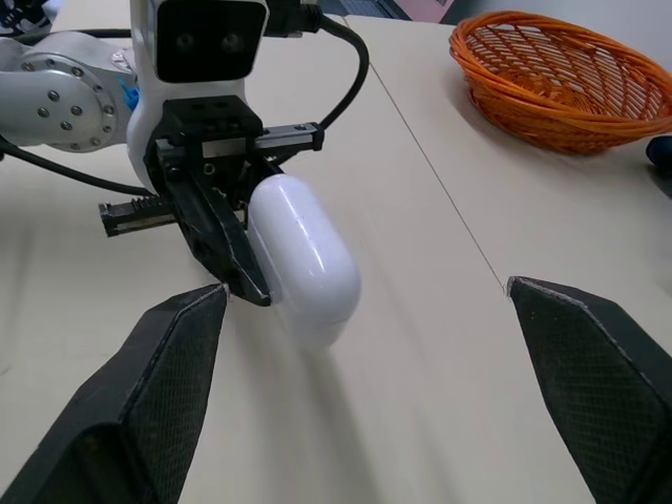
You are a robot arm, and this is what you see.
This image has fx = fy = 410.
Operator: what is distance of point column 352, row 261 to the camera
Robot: 12.7 centimeters.
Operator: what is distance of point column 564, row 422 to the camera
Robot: 7.9 centimeters.
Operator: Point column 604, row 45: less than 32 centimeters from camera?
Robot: No.
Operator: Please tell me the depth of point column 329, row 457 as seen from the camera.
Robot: 21.8 centimeters.
